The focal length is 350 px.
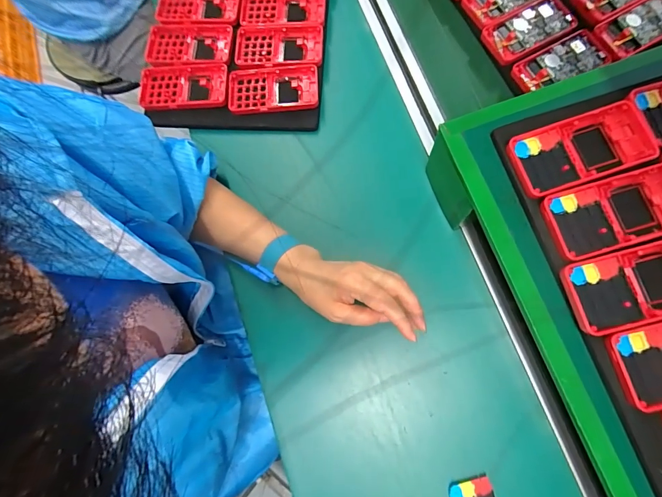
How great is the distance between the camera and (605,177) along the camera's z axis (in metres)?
0.306

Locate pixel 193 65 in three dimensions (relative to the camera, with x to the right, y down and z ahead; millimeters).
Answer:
(-199, -264, 512)

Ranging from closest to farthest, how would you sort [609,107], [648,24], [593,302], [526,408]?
[593,302] < [609,107] < [526,408] < [648,24]

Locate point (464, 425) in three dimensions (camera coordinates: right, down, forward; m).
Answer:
(0.152, 0.201, 0.390)

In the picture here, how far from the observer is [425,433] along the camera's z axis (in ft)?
1.280

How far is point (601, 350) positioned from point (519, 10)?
0.478 meters

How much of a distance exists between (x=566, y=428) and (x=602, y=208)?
243 mm

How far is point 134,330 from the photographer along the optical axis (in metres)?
0.297

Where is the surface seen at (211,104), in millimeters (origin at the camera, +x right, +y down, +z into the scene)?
(-166, -201, 492)

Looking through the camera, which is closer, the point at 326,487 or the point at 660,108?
the point at 660,108

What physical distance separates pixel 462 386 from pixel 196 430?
28.5 centimetres

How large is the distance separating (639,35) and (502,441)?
57.8 cm

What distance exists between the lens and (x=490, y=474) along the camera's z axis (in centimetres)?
37.4

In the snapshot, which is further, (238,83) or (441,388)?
(238,83)

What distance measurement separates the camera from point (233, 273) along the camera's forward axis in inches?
17.79

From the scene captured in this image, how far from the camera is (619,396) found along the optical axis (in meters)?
0.277

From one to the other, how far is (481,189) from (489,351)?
193mm

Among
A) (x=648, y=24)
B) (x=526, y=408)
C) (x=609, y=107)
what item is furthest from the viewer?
(x=648, y=24)

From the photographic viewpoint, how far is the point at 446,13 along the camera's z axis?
0.526m

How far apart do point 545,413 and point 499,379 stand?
59 millimetres

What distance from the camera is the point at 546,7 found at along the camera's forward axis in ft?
1.582

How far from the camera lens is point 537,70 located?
47.2 cm
